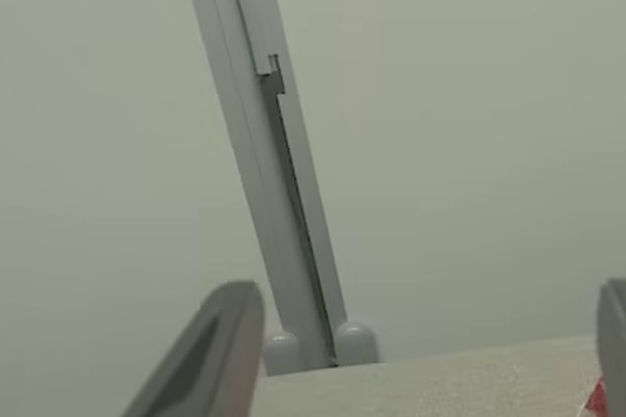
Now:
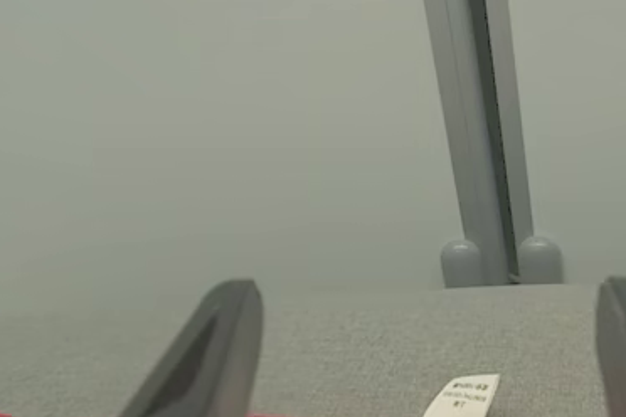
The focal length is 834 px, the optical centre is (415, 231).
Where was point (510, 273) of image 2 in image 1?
[329, 357]
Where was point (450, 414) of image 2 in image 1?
out of view
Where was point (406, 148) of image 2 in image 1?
[217, 246]
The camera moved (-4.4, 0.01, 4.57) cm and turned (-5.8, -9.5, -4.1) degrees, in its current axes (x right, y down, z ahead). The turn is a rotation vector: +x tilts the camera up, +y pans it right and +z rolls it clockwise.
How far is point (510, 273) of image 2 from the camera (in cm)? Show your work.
Match in image 1: (329, 357)
Lens distortion: small
With the camera's turn undone = (329, 357) rotated by (5.8, 9.5, 4.1) degrees = (462, 270)
Disparity in x = 462 - 510 = -48 px
Pixels from centre = 462 - 415 = 47 px
Depth = (focal length × move right - pixels from centre × move ahead) / disparity = (834 × (-4.4) - 47 × 4.57) / (-48) = (-3669.6 - 214.79) / (-48) = -3884.39 / (-48) = 80.9 cm
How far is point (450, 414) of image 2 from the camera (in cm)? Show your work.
Match in image 1: out of view, so can't triangulate
Depth by eye ≈ 31.9 cm
